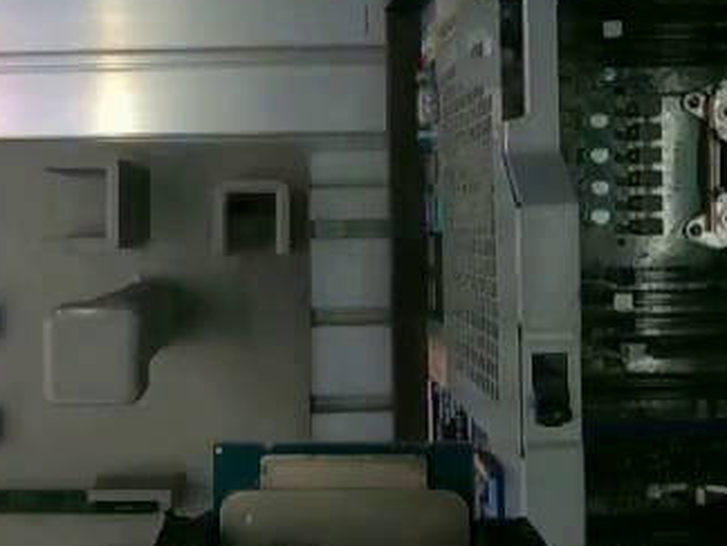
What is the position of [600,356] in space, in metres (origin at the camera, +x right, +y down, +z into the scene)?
(0.103, 0.036, 0.399)

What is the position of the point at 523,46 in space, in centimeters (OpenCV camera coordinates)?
(4.6, -6.5, 25.4)

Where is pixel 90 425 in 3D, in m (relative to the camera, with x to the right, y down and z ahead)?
(-0.123, 0.068, 0.395)

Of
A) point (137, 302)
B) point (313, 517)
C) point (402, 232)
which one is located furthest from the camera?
point (402, 232)

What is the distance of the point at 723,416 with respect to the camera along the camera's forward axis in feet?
1.330

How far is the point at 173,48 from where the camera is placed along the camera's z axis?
39.3 cm

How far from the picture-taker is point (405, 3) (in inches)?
14.62

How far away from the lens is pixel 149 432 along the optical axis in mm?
398

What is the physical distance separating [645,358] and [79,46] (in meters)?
0.287

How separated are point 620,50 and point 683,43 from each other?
0.093 ft

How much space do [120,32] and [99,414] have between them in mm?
173

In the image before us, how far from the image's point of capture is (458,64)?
1.023 feet

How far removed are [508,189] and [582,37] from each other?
0.563 feet

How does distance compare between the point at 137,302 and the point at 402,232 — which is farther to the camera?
the point at 402,232

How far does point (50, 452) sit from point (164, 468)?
0.170 ft

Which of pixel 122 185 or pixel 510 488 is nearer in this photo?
pixel 510 488

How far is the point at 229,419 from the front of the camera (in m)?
0.400

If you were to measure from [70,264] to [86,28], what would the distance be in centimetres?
10.7

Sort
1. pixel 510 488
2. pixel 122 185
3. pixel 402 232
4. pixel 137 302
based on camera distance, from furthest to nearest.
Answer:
pixel 402 232
pixel 122 185
pixel 137 302
pixel 510 488

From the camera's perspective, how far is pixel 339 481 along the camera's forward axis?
151 mm

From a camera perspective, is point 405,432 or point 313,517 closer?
point 313,517

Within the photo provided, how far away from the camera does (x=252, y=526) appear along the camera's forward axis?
147 mm

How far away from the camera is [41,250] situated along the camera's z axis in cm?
38.7
